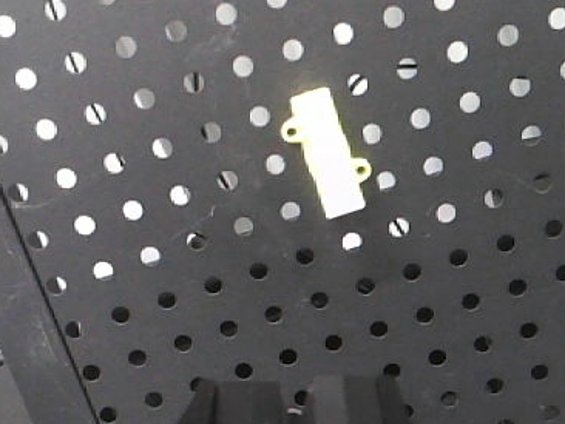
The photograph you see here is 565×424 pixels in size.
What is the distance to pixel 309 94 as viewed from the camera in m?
0.220

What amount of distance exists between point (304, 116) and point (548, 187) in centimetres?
8.0

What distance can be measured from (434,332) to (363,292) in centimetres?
2.6

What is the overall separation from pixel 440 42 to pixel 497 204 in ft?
0.176

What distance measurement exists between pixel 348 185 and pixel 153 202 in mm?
59

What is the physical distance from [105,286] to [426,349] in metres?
0.104

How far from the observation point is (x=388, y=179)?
244mm

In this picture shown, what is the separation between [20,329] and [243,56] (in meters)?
0.108

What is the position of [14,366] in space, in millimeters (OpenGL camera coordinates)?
(-83, -48, -239)

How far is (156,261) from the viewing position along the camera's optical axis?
241mm

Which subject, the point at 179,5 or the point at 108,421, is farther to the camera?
the point at 108,421

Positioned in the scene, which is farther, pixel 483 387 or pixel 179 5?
pixel 483 387

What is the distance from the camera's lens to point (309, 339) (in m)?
0.243

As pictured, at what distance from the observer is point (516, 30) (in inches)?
8.91

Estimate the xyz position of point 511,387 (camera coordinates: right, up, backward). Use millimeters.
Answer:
(76, -58, -249)

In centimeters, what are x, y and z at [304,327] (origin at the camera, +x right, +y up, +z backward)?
(0.7, -3.7, -24.2)

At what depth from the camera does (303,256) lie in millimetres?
242

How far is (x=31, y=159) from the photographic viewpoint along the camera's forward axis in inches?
8.96

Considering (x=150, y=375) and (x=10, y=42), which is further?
(x=150, y=375)

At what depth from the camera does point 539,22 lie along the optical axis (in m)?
0.225

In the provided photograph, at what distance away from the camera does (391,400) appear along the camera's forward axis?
0.339ft
